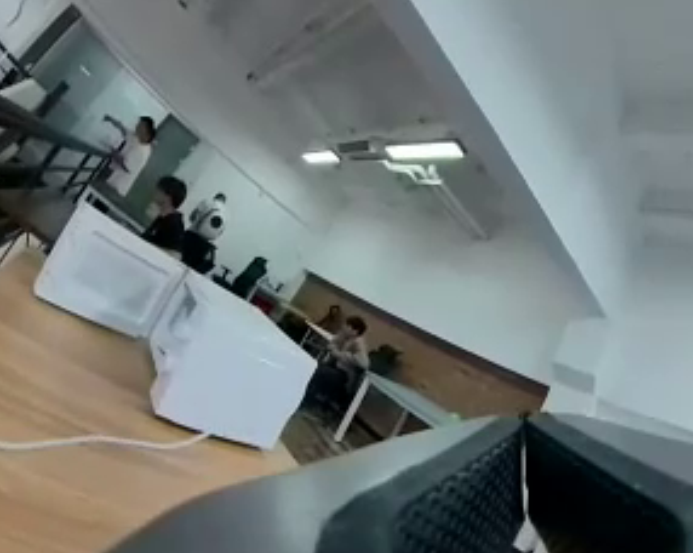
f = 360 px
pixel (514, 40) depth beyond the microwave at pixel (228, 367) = 0.55m.
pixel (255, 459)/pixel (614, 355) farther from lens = Pixel (614, 355).
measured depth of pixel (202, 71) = 6.22m.
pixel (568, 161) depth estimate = 1.79m.
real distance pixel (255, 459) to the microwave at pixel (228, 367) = 0.23m.
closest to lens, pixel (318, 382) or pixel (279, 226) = Pixel (318, 382).
